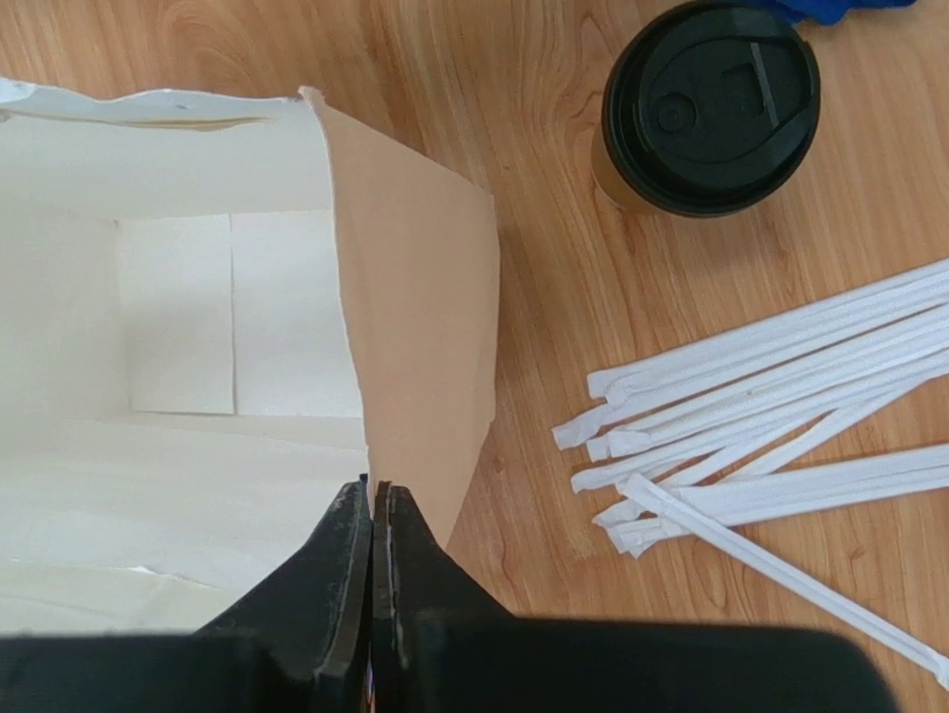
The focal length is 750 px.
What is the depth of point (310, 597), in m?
0.089
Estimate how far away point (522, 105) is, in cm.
40.7
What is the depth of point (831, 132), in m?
0.401
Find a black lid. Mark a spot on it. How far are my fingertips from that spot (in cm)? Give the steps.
Where the fingertips would meet: pixel (368, 501), depth ≈ 14.9 cm
Black lid: pixel (714, 83), depth ≈ 30.4 cm
Ahead = object depth - fingertip depth = 30.4 - 14.9 = 15.5 cm
Right of the fingertips ≈ 14.1 cm
Down from the fingertips ≈ -15.3 cm
Straight-line distance = sqrt(ahead^2 + right^2 + down^2) = sqrt(15.5^2 + 14.1^2 + (-15.3)^2) = 25.9 cm
